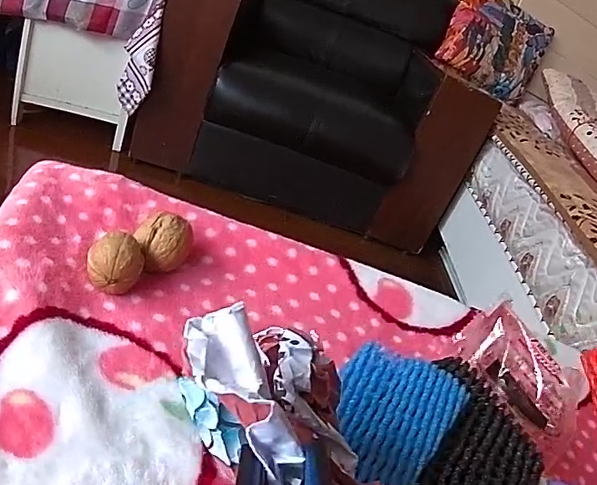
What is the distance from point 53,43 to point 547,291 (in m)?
1.395

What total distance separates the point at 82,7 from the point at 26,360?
1.282 m

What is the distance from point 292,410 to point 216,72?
1243mm

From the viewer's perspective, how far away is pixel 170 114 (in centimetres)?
132.4

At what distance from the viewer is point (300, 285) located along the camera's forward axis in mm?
334

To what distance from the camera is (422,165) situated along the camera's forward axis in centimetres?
137.9

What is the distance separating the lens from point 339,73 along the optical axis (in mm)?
1620

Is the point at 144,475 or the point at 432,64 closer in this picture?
the point at 144,475

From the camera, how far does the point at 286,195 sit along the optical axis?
1429 millimetres

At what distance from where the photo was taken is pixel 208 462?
0.685 feet

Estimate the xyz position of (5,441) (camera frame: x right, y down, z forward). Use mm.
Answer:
(-122, 78, 176)

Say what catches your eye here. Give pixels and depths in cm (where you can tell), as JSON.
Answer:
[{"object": "black foam net", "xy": [481, 477]}, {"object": "blue foam net", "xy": [397, 411]}, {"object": "pink blanket-covered table", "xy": [13, 444], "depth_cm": 17.7}, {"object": "crumpled foil wrapper", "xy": [272, 394], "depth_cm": 12.7}]

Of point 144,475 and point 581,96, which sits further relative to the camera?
point 581,96

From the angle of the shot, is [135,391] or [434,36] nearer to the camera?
[135,391]

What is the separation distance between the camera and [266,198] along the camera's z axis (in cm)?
143.6

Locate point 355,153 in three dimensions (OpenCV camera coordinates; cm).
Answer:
(14.9, -23.8, 134.6)

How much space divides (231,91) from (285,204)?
357 mm

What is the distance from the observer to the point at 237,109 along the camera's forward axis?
1.288 metres
